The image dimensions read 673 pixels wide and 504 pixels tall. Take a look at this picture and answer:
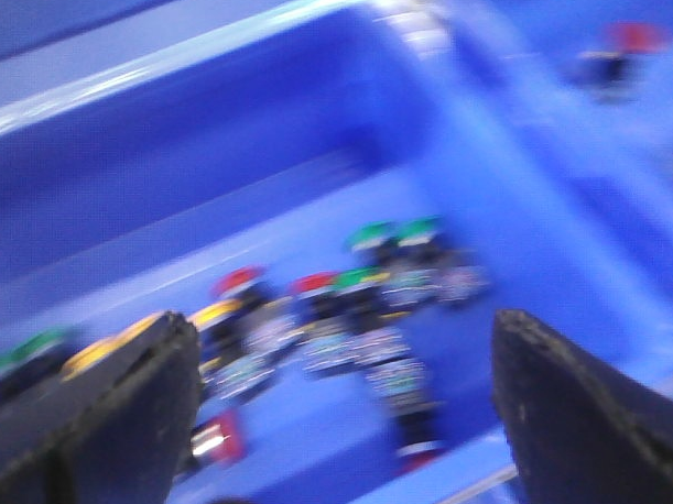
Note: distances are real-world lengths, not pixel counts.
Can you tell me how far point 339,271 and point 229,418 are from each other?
0.146 metres

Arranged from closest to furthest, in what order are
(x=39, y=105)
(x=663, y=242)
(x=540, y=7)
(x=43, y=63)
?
(x=663, y=242)
(x=39, y=105)
(x=540, y=7)
(x=43, y=63)

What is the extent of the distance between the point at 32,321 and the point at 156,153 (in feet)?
0.594

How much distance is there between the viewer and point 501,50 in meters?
0.365

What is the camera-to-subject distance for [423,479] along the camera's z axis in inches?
9.64

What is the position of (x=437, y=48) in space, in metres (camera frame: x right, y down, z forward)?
(0.071, -0.142, 0.375)

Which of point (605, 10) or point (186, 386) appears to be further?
point (605, 10)

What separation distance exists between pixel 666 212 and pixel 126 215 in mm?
408

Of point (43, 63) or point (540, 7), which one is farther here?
point (43, 63)

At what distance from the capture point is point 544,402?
0.300 ft

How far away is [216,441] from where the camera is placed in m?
0.391

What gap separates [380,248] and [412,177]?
92 mm

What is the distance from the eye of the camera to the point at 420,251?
444 millimetres

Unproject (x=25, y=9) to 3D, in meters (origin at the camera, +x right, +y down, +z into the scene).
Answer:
(-0.331, -0.259, 0.573)

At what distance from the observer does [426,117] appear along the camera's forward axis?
40.5cm

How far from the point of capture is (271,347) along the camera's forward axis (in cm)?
41.8

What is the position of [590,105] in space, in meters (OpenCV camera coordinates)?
(0.250, -0.144, 0.530)

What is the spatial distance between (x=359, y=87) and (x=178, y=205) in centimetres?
19.5

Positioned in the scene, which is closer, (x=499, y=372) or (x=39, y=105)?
(x=499, y=372)

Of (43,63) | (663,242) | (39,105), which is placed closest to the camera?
(663,242)

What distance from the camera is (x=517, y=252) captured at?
36.8cm

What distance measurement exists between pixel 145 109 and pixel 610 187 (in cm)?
31.7

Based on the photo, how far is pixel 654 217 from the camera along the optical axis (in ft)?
1.030
